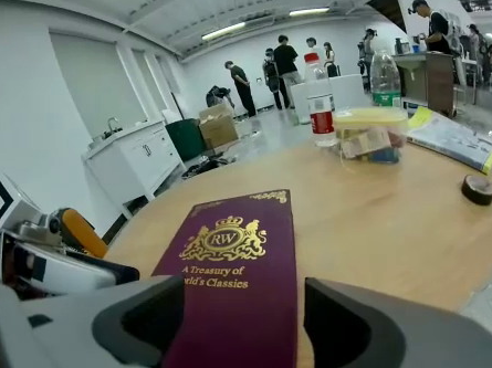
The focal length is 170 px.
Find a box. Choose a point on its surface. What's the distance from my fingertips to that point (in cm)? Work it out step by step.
Where the fingertips would meet: at (232, 274), depth ~ 10.7 cm
Box: at (217, 127), depth ~ 265.8 cm
Ahead = object depth - fingertip depth = 265.8 - 10.7 = 255.1 cm
Right of the fingertips ~ -42.4 cm
Down from the fingertips ~ -120.3 cm
Distance = sqrt(ahead**2 + right**2 + down**2) = sqrt(255.1**2 + (-42.4)**2 + (-120.3)**2) = 285.2 cm
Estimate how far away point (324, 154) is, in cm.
35.5
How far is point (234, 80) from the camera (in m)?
3.918
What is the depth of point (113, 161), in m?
1.240
